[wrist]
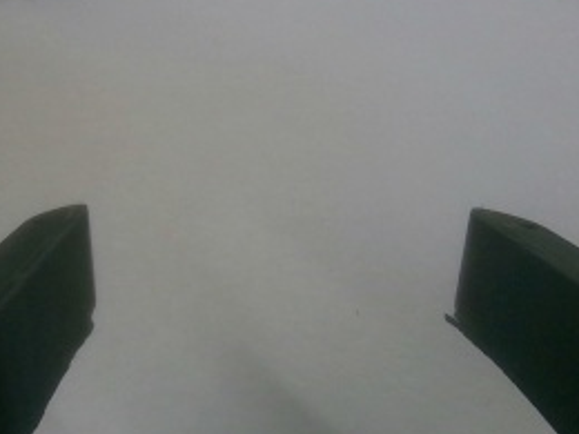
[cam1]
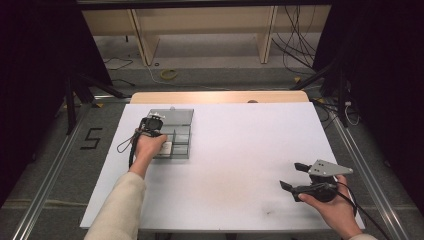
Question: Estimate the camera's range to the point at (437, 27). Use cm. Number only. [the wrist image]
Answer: 31.1

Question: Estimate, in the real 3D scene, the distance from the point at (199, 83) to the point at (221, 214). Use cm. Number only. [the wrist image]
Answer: 9.2

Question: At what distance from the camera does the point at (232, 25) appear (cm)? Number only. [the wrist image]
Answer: 29.6

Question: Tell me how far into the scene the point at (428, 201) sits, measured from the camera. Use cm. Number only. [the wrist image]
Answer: 22.3

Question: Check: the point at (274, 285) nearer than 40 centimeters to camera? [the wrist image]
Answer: Yep

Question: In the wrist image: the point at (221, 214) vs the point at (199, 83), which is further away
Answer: point at (199, 83)

